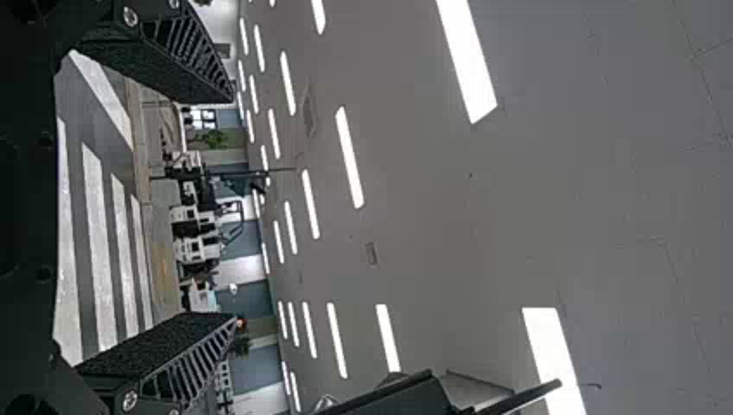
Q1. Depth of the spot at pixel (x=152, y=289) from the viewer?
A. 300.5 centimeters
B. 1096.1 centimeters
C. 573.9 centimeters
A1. C

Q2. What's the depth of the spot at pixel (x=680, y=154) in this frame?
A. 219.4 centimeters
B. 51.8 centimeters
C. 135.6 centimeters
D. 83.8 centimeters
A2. C

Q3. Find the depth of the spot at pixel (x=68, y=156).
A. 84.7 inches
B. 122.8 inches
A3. B

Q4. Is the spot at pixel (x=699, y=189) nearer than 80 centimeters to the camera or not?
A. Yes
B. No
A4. B

